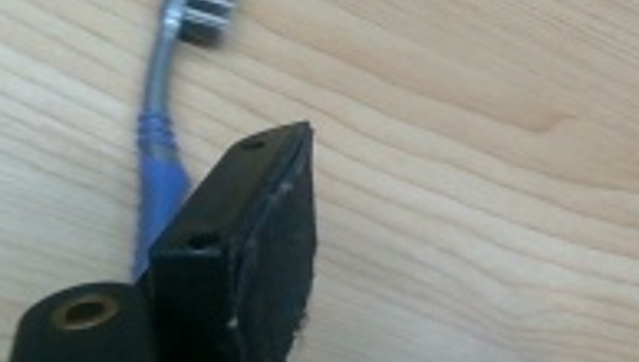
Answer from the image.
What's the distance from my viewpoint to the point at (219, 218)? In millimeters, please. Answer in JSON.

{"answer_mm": 79}

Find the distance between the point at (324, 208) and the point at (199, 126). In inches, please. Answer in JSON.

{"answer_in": 1.5}

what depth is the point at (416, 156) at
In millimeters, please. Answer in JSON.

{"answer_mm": 202}

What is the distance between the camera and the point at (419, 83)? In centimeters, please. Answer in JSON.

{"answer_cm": 21.5}

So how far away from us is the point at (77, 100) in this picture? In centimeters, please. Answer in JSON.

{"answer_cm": 18.3}

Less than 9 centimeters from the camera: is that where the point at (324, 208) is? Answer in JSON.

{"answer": false}

